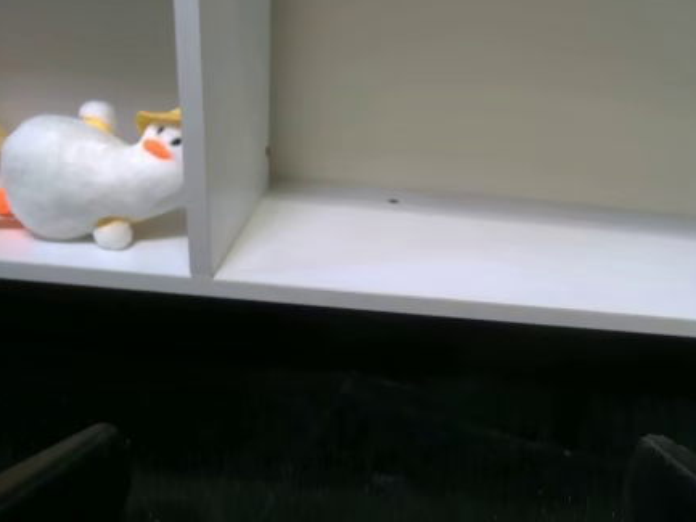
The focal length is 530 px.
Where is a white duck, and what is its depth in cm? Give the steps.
Position in the image: (89, 183)
Endpoints: (44, 236), (55, 116)
Size in pixels = √((55 − 44)² + (236 − 116)²) = 121 px
Actual size ≈ 7.2 cm
Depth = focal length × actual size / size in pixels = 530 × 7.2 / 121 = 31.5 cm
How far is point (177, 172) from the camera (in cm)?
31.2
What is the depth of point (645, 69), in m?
0.43
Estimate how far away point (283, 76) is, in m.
0.44
